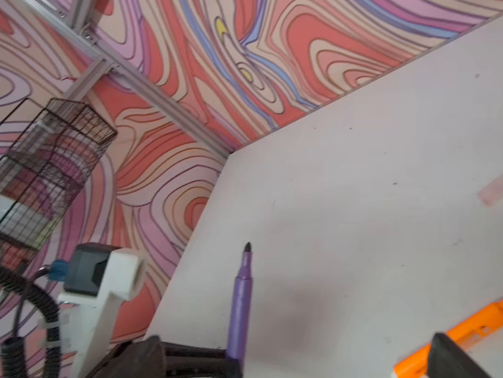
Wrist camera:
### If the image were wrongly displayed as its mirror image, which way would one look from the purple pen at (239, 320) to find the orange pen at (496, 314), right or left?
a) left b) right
a

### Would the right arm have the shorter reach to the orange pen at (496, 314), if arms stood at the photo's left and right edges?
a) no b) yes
b

